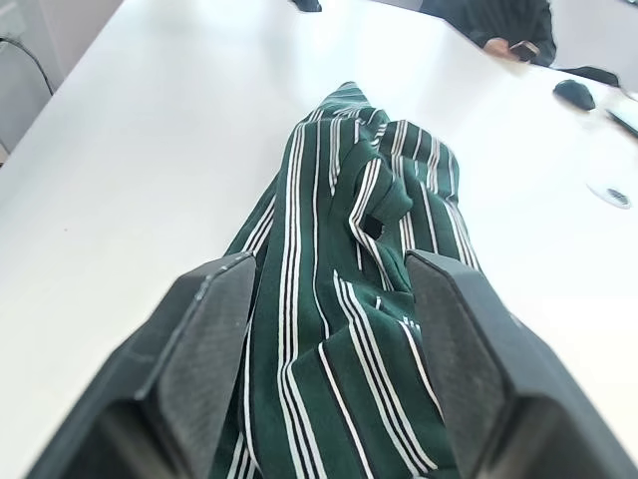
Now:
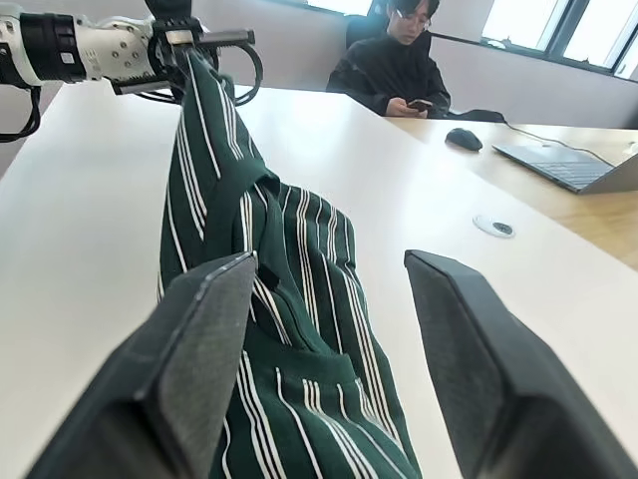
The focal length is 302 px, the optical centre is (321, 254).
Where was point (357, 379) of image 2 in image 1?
hidden
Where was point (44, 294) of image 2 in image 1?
[128, 164]
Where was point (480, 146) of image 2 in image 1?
[593, 106]
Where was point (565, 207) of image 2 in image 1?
out of view
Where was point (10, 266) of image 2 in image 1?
[94, 131]
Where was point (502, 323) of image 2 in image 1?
on the gripper
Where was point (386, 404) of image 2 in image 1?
hidden
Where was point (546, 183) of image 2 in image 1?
out of view
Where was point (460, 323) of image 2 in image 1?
on the gripper
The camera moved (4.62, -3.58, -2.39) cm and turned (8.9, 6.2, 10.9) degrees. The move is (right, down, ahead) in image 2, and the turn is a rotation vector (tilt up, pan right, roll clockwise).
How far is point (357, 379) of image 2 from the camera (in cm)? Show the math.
Match in image 1: hidden, so can't triangulate
Depth ~ 21.1 cm
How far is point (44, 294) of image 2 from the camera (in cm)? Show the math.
Match in image 1: (128, 164)
Lens distortion: small
Corrected for the turn = (128, 164) rotated by (-8.9, -6.2, -10.9) degrees = (74, 251)
Shift in y = 251 - 294 = -43 px
Pixels from centre = 251 - 254 = -3 px
Depth = (focal length * move down - pixels from centre * move ahead) / shift = (302 * (-3.58) - (-3) * (-2.39)) / (-43) = (-1081.16 - 7.17) / (-43) = -1088.33 / (-43) = 25.3 cm
